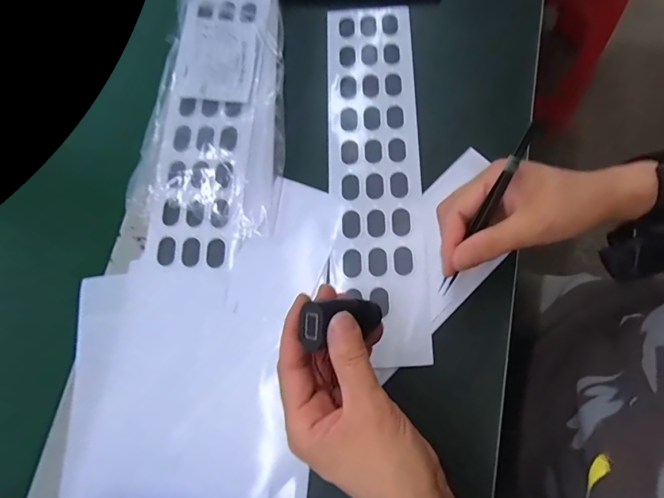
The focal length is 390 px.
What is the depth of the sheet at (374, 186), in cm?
34.3
